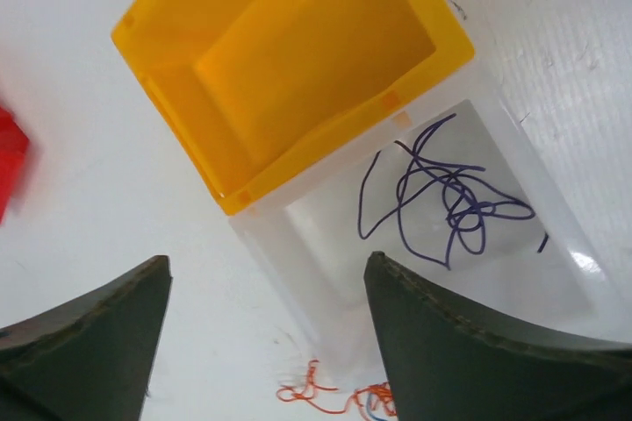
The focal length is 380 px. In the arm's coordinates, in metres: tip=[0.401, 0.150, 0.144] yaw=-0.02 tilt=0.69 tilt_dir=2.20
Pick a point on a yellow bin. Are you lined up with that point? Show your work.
Yellow bin: at (293, 79)
Spot straight below the gripper: (353, 182)
Gap right in the image ≈ -0.043 m
Gap up in the image ≈ 0.065 m
Image right, in the arm's axes = (cos(yaw), sin(yaw)) = (cos(-0.02), sin(-0.02)) = (1.000, -0.020)
Image up, in the arm's axes = (-sin(yaw), cos(yaw)) = (0.020, 1.000)
Move = gap right · image right + gap up · image up = -0.043 · (1.000, -0.020) + 0.065 · (0.020, 1.000) = (-0.042, 0.066) m
New position = tip + move = (0.401, 0.150) + (-0.042, 0.066) = (0.359, 0.216) m
Length of the move = √((-0.042)² + 0.066²) = 0.078 m
Lined up (within 0.02 m)? 0.078 ≥ 0.02, so no
